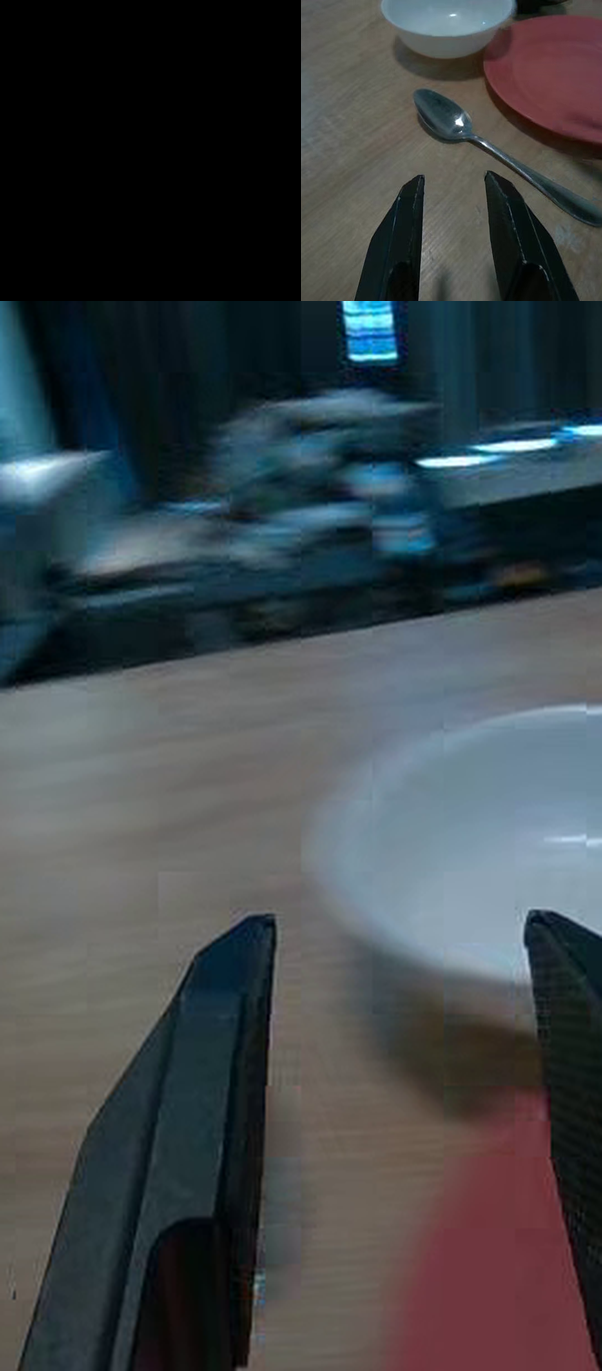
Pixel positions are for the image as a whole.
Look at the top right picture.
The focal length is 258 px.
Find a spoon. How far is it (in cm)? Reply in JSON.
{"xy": [441, 116], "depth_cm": 24.5}
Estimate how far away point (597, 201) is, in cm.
20.4
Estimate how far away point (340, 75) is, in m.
0.310
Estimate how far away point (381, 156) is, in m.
0.236
